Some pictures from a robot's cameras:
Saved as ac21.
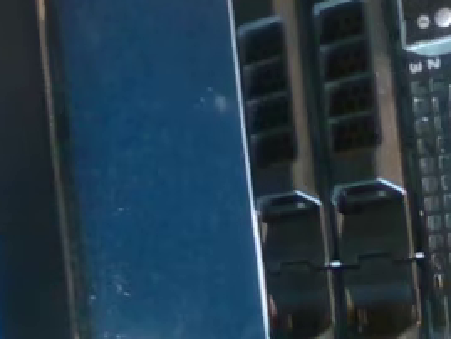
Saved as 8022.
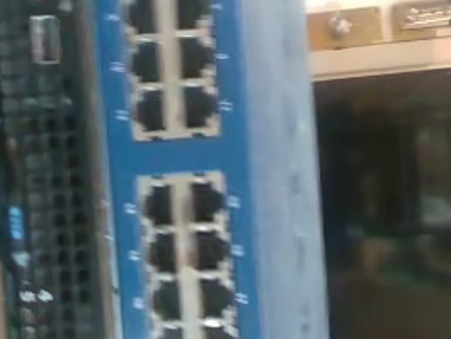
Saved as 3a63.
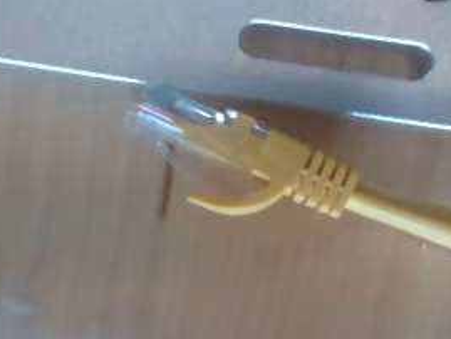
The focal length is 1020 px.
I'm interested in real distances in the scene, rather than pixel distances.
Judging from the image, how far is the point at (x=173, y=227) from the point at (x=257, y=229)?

Approx. 1.4 cm.

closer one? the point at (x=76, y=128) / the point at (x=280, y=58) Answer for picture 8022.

The point at (x=76, y=128).

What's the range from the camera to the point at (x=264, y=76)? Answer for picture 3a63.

Approx. 16.6 cm.

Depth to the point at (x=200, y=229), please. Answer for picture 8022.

Approx. 29.9 cm.

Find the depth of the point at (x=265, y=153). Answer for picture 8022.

Approx. 32.4 cm.

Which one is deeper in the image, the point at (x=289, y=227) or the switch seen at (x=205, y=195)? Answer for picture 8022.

The point at (x=289, y=227).

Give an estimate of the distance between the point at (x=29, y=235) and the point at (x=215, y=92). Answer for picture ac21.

Approx. 10.5 cm.

